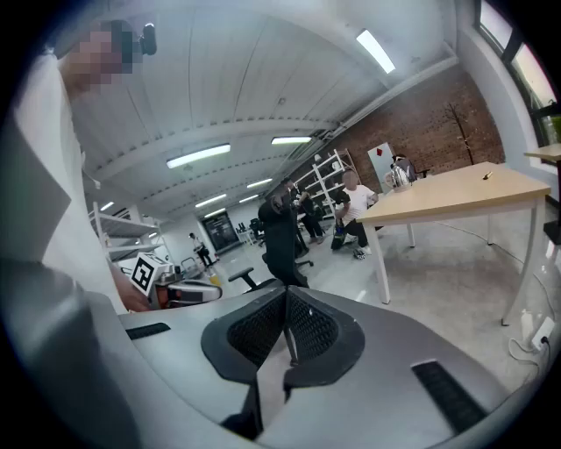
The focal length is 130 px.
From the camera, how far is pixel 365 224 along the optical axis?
2.266 feet

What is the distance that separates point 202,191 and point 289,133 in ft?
10.217

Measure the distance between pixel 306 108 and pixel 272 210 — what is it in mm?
2578

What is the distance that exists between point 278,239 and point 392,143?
3391 mm

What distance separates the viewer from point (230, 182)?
13.693ft

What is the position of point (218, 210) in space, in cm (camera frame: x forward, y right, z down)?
(449.4, -246.6, -50.5)

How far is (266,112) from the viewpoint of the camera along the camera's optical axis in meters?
1.927

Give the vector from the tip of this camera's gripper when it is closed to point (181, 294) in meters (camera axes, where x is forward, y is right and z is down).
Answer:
(0.088, -0.189, 0.077)

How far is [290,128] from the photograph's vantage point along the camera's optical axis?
7.974 feet

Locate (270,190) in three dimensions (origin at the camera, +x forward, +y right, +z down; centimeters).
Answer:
(515.3, -64.9, -135.3)

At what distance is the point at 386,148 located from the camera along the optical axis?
2097 mm

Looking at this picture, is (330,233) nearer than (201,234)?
Yes

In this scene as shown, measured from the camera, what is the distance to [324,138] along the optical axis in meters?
3.222

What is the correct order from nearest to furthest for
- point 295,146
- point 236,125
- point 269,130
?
point 236,125, point 269,130, point 295,146

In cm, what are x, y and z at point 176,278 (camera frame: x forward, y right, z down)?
(22.1, -23.1, 11.3)

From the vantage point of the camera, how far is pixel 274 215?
2.925ft

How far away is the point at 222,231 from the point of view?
14.624ft

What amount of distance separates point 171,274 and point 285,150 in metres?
4.073

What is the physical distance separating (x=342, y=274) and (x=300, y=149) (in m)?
3.657

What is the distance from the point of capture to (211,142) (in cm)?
201.0

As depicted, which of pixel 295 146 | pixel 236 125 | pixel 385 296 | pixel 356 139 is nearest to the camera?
pixel 385 296

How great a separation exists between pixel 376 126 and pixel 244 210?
15.611 feet

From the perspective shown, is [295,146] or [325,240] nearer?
[325,240]

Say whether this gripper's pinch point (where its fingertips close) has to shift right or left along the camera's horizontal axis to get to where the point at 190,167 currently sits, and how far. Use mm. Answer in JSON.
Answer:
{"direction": "left", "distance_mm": 1743}

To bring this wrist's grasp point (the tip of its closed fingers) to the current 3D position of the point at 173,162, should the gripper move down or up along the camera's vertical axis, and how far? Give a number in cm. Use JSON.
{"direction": "up", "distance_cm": 103.4}

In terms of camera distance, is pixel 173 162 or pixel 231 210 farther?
pixel 231 210

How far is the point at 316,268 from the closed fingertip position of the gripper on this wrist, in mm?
1771
